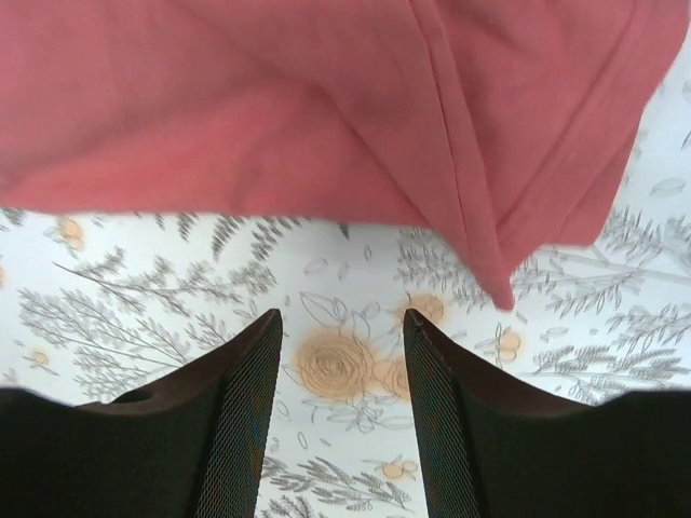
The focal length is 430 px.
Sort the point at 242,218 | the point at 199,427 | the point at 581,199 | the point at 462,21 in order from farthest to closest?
1. the point at 242,218
2. the point at 581,199
3. the point at 462,21
4. the point at 199,427

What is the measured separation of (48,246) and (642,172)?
11.13 inches

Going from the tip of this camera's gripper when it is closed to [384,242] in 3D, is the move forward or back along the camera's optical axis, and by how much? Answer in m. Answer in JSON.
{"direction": "forward", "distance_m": 0.045}

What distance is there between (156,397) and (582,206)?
0.173 m

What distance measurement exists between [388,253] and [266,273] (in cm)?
6.1

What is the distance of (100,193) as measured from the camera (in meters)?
0.203

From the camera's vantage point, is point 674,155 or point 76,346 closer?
point 674,155

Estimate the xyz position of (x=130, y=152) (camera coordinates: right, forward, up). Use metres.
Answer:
(-0.095, 0.184, 0.049)

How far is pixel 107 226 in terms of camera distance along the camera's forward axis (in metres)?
0.212

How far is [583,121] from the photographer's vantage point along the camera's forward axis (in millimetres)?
164

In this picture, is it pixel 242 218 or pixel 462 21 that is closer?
pixel 462 21

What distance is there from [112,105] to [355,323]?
140 millimetres

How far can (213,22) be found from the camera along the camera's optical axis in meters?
0.147

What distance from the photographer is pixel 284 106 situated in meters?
0.171

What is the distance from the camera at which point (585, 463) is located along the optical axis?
4.2cm

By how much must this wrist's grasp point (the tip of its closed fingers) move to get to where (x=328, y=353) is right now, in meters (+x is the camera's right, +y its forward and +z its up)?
(-0.008, 0.072, -0.027)

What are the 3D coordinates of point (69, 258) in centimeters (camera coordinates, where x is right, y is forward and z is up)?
(-14.6, 22.2, 0.3)

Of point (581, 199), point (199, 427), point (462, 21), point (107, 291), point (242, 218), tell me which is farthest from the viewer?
point (107, 291)

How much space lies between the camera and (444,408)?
0.281 feet

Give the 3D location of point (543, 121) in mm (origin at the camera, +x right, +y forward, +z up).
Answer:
(78, 166, 56)

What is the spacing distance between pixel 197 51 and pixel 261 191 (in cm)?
6.1

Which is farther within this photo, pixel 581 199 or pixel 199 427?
pixel 581 199

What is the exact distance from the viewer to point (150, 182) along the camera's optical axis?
0.648ft

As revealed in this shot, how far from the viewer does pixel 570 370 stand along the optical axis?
20.5 cm

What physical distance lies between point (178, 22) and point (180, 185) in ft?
0.233

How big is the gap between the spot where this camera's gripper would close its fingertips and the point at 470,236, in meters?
0.066

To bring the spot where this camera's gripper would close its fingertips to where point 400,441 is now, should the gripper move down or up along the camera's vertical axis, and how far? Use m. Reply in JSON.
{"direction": "down", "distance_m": 0.081}
